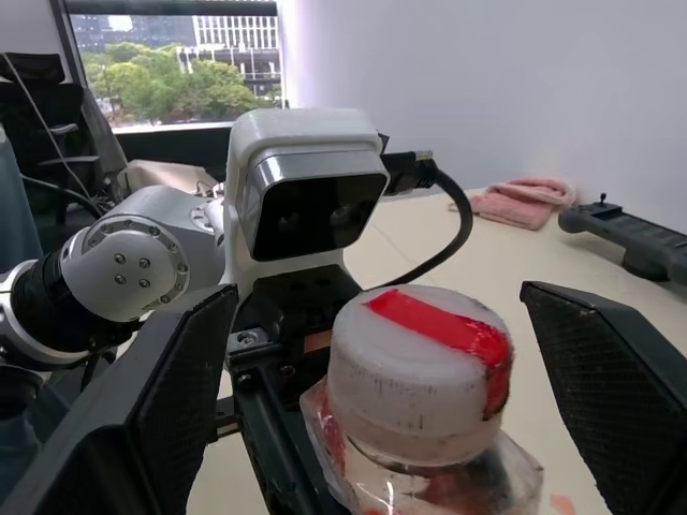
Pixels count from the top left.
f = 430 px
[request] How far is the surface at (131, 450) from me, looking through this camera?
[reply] 5.7 cm.
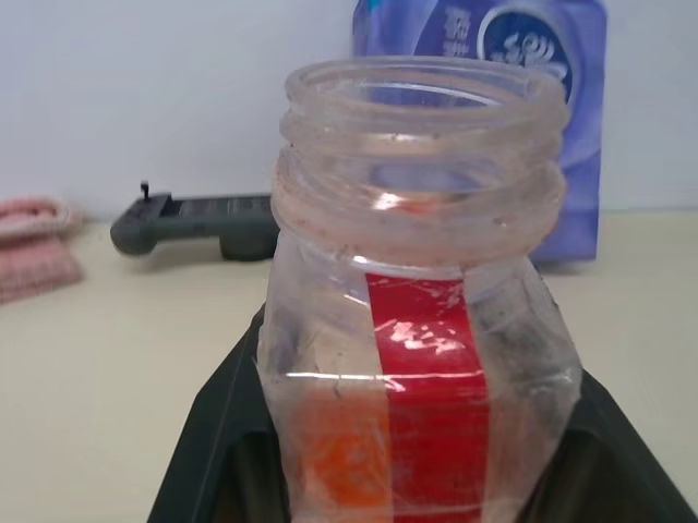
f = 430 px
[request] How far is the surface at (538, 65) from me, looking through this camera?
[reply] 44.1 cm.
